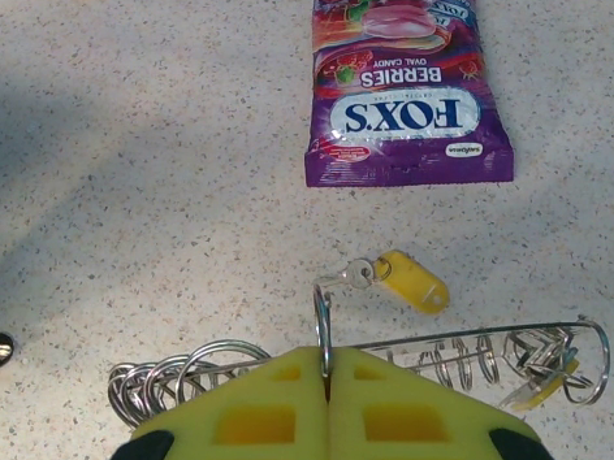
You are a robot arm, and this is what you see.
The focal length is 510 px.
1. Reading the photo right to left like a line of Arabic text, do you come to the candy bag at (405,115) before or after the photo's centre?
before
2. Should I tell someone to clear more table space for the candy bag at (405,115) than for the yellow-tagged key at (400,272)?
yes
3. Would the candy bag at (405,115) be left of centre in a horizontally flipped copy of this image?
yes
